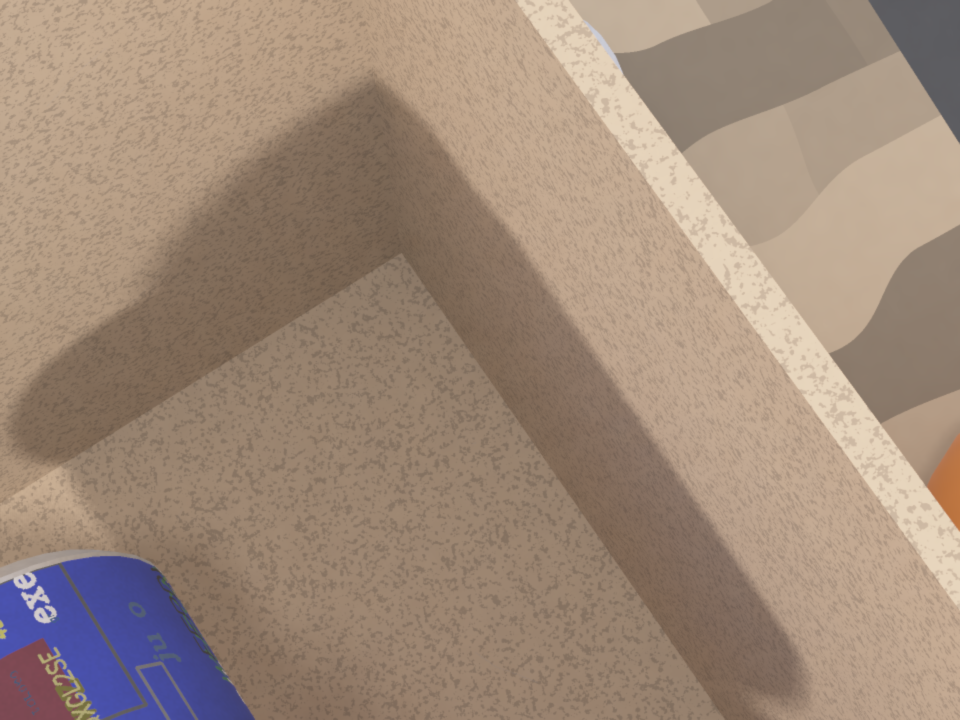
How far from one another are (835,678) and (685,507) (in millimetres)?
46

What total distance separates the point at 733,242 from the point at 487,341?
20.0 centimetres

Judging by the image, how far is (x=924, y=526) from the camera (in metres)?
0.371

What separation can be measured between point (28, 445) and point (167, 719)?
0.440 ft

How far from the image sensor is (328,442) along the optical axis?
60.3 cm

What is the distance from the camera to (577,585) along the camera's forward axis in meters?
0.592

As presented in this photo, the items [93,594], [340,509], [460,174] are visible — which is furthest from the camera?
[340,509]

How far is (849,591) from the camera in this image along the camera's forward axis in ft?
1.370

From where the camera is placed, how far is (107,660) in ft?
1.523

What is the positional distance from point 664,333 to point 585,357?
0.221 feet

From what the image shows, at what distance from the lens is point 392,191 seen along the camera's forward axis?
0.580 meters

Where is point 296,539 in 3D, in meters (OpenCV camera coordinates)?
(-0.038, 0.037, 0.597)

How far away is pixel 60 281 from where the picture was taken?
52.1 cm

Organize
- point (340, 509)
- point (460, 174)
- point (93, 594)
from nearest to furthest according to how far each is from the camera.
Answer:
point (93, 594) → point (460, 174) → point (340, 509)

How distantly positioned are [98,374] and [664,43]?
5.92 inches

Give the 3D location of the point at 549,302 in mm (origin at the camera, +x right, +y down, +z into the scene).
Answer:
(12, -10, 498)

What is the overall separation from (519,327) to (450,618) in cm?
8.0

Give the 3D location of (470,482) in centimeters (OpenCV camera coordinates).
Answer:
(-0.2, 2.6, 60.0)

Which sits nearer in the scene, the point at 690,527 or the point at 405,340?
the point at 690,527

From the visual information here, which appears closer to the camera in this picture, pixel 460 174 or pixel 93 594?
pixel 93 594

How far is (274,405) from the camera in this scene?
606mm

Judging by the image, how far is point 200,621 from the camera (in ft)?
1.943
